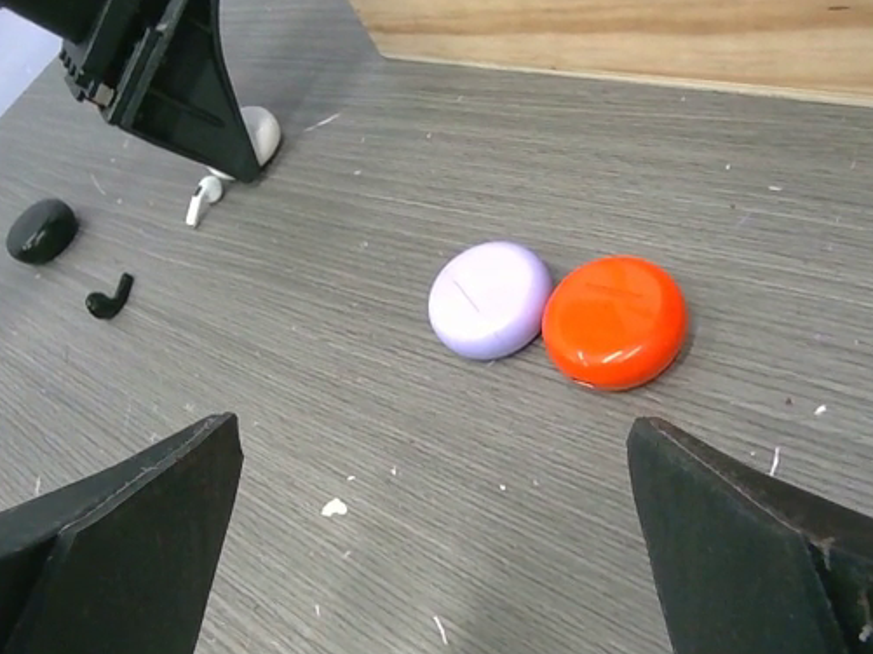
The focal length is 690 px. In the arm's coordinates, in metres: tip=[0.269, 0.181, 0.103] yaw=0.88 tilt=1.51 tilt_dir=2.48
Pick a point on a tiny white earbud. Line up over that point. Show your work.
Tiny white earbud: at (209, 192)
Spot straight below the gripper: (546, 561)
Gap right in the picture ≈ -0.177 m
Gap up in the picture ≈ 0.233 m
Picture right, in the arm's axes = (cos(yaw), sin(yaw)) = (cos(0.88), sin(0.88)) = (0.637, 0.771)
Picture up, in the arm's axes = (-sin(yaw), cos(yaw)) = (-0.771, 0.637)
Move = gap right × picture right + gap up × picture up = -0.177 × (0.637, 0.771) + 0.233 × (-0.771, 0.637) = (-0.292, 0.012) m
Goal = tip + move = (0.269, 0.181) + (-0.292, 0.012) = (-0.023, 0.193) m
Distance to move = √((-0.292)² + 0.012²) = 0.292 m
Lined up already (within 0.02 m)? 0.292 ≥ 0.02, so no
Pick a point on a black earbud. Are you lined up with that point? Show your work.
Black earbud: at (105, 306)
Spot straight below the gripper: (546, 561)
Gap right in the picture ≈ -0.237 m
Gap up in the picture ≈ 0.171 m
Picture right, in the arm's axes = (cos(yaw), sin(yaw)) = (cos(0.88), sin(0.88)) = (0.637, 0.771)
Picture up, in the arm's axes = (-sin(yaw), cos(yaw)) = (-0.771, 0.637)
Move = gap right × picture right + gap up × picture up = -0.237 × (0.637, 0.771) + 0.171 × (-0.771, 0.637) = (-0.283, -0.074) m
Goal = tip + move = (0.269, 0.181) + (-0.283, -0.074) = (-0.014, 0.107) m
Distance to move = √((-0.283)² + (-0.074)²) = 0.293 m
Lined up (within 0.02 m)? 0.293 ≥ 0.02, so no
